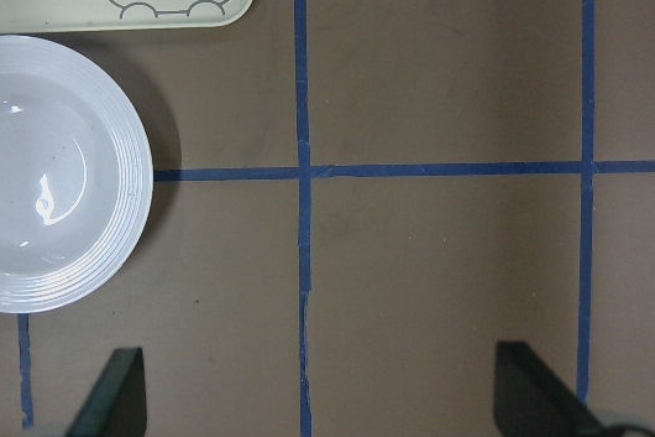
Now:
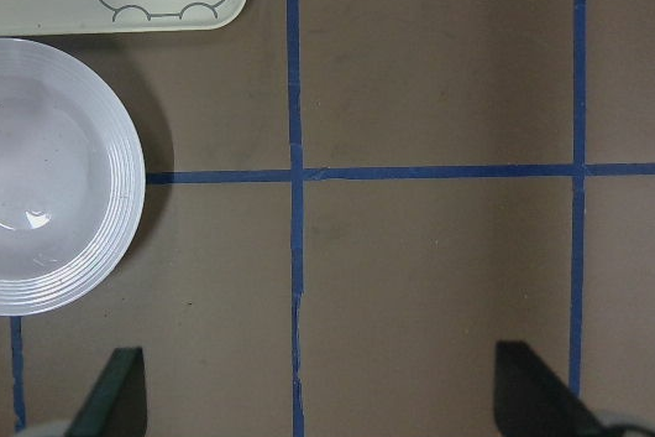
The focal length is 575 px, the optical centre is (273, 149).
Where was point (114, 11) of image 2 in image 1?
[121, 9]
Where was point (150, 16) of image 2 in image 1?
[157, 13]
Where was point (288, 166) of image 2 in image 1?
[295, 163]
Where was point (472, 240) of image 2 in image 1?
[480, 238]
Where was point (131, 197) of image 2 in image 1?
[139, 194]
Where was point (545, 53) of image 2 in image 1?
[554, 50]
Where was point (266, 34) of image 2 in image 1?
[273, 31]
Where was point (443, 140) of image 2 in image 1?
[451, 137]
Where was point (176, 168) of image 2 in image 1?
[183, 166]
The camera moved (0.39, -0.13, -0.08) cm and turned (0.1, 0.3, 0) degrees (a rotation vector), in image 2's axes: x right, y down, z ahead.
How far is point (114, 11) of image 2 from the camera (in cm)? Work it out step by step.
Match in image 1: (121, 9)
Lens distortion: small
With the camera's turn undone = (121, 9) rotated by (-0.1, -0.3, 0) degrees = (118, 10)
Disparity in x = 118 - 114 = 4 px, too small to triangulate
Depth ≈ 48.3 cm
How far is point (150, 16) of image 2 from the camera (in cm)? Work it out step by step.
Match in image 1: (157, 13)
Lens distortion: small
With the camera's turn undone = (157, 13) rotated by (-0.1, -0.3, 0) degrees = (154, 14)
Disparity in x = 154 - 150 = 4 px, too small to triangulate
Depth ≈ 48.3 cm
